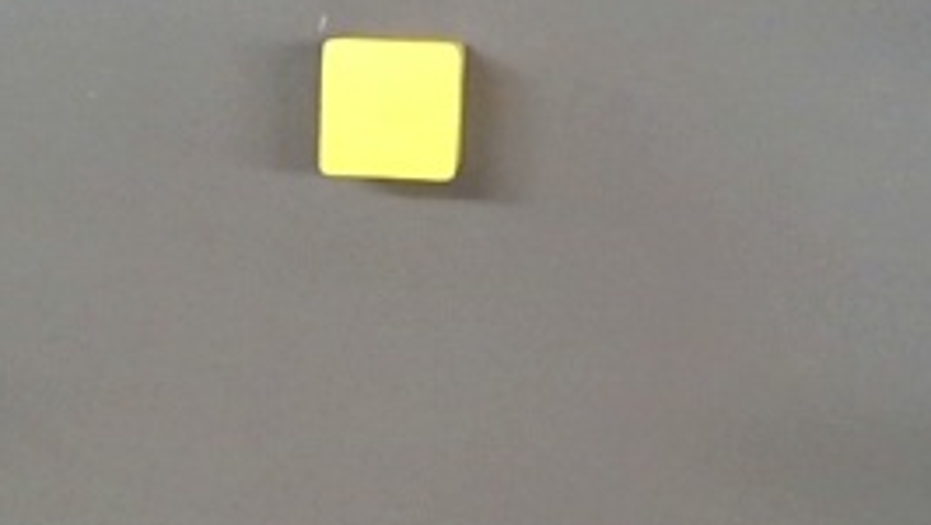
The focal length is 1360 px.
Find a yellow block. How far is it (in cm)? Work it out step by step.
Position in the image: (390, 120)
Edges: (320, 110), (460, 110)
Apparent size = 460 - 320 = 140 px
Real size ~ 4.9 cm
Depth = focal length * real size / apparent size = 1360 * 4.9 / 140 = 47.6 cm
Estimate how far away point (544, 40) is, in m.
0.518
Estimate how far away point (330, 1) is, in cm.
52.3
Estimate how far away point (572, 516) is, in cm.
55.6
